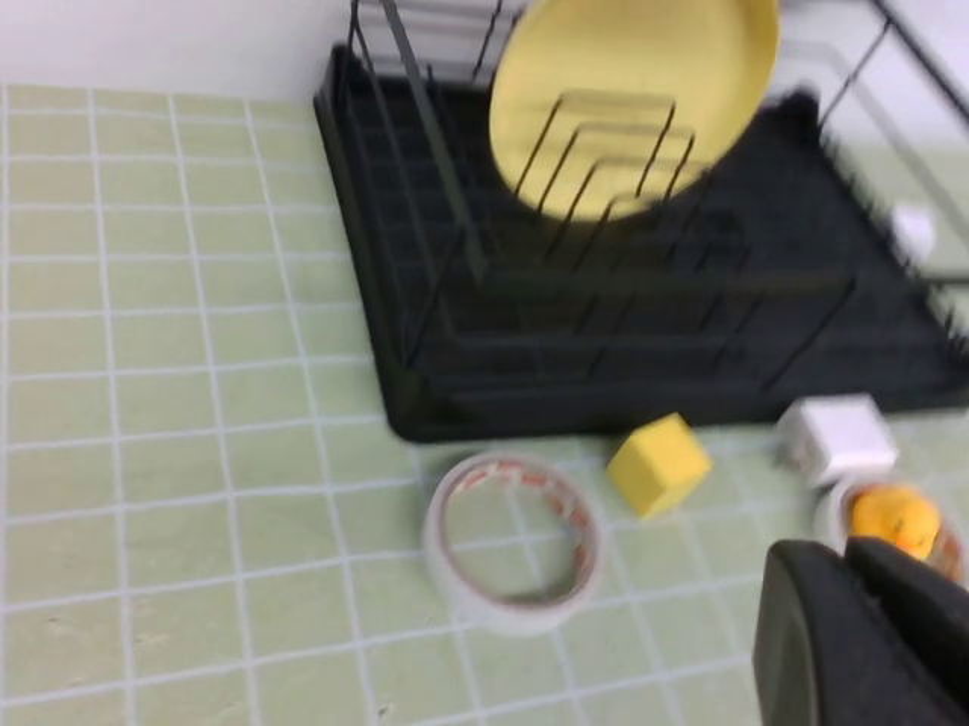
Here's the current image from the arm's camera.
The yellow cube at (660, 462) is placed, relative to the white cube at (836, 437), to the left in this shot.
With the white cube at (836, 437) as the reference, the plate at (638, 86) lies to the left in the picture.
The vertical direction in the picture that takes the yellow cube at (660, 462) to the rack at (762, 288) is up.
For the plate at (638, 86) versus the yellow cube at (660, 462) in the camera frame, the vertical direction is up.
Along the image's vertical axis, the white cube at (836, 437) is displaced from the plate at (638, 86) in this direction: down.
